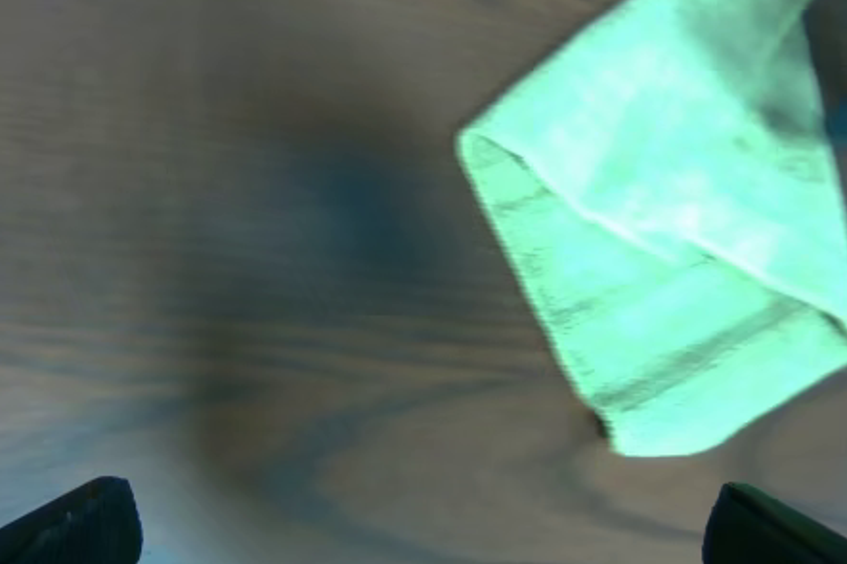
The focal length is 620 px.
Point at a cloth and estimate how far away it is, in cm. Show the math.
Pixel: (651, 165)
Endpoints: (623, 5), (812, 383)
Apparent size = sqrt((812 - 623)^2 + (383 - 5)^2) = 423 px
Real size: about 21.2 cm
Distance = focal length * real size / apparent size = 620 * 21.2 / 423 = 31.1 cm
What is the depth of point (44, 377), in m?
0.209
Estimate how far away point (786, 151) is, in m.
0.330
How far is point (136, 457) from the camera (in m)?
0.212
